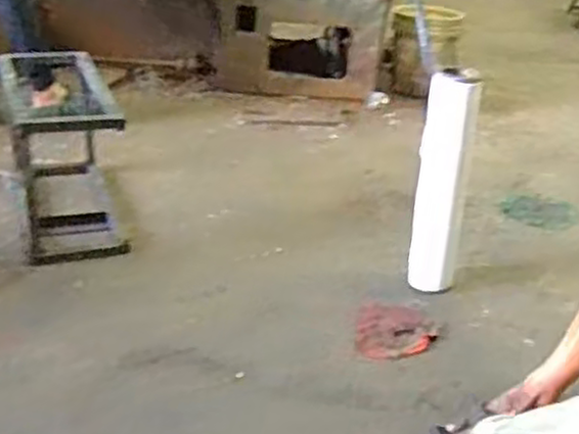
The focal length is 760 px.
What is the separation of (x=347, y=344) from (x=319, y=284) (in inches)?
9.83

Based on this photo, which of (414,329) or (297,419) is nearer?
(297,419)

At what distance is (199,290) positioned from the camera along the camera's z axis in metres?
1.760

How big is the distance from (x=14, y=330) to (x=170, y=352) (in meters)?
0.342

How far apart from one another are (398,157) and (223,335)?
1.095m

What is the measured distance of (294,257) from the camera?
191.1cm

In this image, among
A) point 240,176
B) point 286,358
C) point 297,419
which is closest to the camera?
point 297,419

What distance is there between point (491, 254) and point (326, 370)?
2.327ft

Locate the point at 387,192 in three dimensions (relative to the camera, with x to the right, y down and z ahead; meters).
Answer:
(0.294, -0.071, 2.256)

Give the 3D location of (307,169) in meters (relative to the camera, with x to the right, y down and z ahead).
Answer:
(0.059, -0.148, 2.398)

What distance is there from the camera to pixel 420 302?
1.803 meters

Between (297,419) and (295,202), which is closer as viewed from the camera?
(297,419)

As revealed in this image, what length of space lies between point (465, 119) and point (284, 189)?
75.3 cm

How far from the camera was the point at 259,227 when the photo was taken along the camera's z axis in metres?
2.029

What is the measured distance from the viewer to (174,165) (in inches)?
92.00

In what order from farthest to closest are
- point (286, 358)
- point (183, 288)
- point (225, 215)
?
point (225, 215)
point (183, 288)
point (286, 358)

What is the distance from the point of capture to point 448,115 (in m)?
1.631

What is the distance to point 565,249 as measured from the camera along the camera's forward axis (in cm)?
198.8

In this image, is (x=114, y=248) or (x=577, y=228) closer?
(x=114, y=248)

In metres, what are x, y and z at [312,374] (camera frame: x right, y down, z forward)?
(0.048, 0.319, 1.515)

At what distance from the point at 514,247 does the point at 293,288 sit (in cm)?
66.4

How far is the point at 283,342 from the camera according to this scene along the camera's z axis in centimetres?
160.8

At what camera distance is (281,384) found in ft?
4.878
